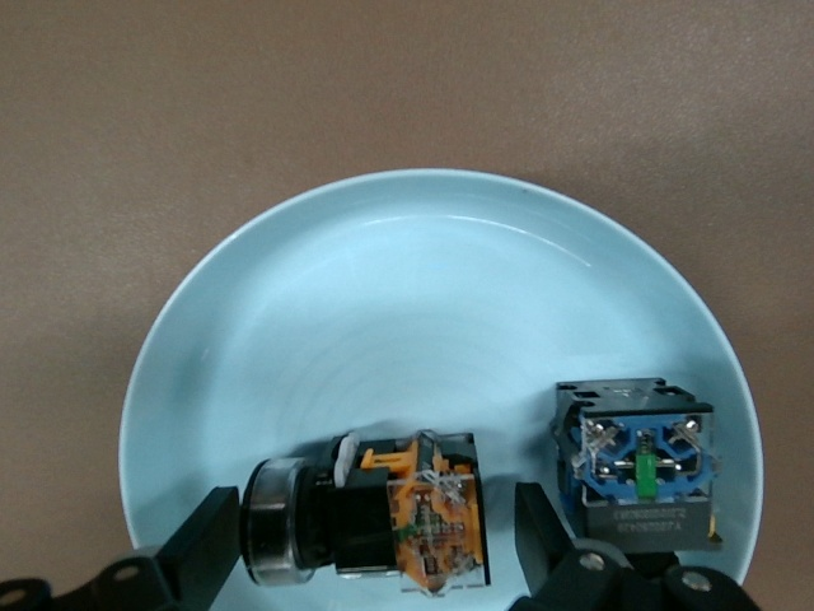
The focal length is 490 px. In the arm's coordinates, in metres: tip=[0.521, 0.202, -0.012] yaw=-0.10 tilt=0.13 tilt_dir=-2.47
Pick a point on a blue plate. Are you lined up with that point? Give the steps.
Blue plate: pixel (431, 320)
Where the gripper would land: (380, 497)
Error right in the picture ≈ 0.018 m
Error up in the picture ≈ 0.060 m
Picture right, in the arm's axes = (cos(yaw), sin(yaw)) = (cos(-0.10), sin(-0.10)) = (0.995, -0.100)
Picture up, in the arm's axes = (-sin(yaw), cos(yaw)) = (0.100, 0.995)
Move = error right × picture right + error up × picture up = 0.018 × (0.995, -0.100) + 0.060 × (0.100, 0.995) = (0.024, 0.058) m
Target = tip + move = (0.521, 0.202) + (0.024, 0.058) = (0.545, 0.260) m
Distance to move = √(0.024² + 0.058²) = 0.063 m
Lined up (within 0.02 m)? 0.063 ≥ 0.02, so no
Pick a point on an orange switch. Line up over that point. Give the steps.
Orange switch: pixel (382, 509)
Where the gripper would land: (380, 497)
Error right in the picture ≈ 0.006 m
Error up in the picture ≈ 0.015 m, after correcting for the viewing angle (in raw pixels, the point is below the landing spot)
Picture right, in the arm's axes = (cos(yaw), sin(yaw)) = (cos(-0.10), sin(-0.10)) = (0.995, -0.100)
Picture up, in the arm's axes = (-sin(yaw), cos(yaw)) = (0.100, 0.995)
Move = error right × picture right + error up × picture up = 0.006 × (0.995, -0.100) + 0.015 × (0.100, 0.995) = (0.007, 0.014) m
Target = tip + move = (0.521, 0.202) + (0.007, 0.014) = (0.528, 0.216) m
Distance to move = √(0.007² + 0.014²) = 0.016 m
Already lined up (within 0.02 m)? 0.016 < 0.02, so yes
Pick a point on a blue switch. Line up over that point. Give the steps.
Blue switch: pixel (637, 472)
Where the gripper would land: (380, 497)
Error right in the picture ≈ 0.072 m
Error up in the picture ≈ 0.025 m
Picture right, in the arm's axes = (cos(yaw), sin(yaw)) = (cos(-0.10), sin(-0.10)) = (0.995, -0.100)
Picture up, in the arm's axes = (-sin(yaw), cos(yaw)) = (0.100, 0.995)
Move = error right × picture right + error up × picture up = 0.072 × (0.995, -0.100) + 0.025 × (0.100, 0.995) = (0.074, 0.018) m
Target = tip + move = (0.521, 0.202) + (0.074, 0.018) = (0.595, 0.220) m
Distance to move = √(0.074² + 0.018²) = 0.076 m
Already lined up (within 0.02 m)? 0.076 ≥ 0.02, so no
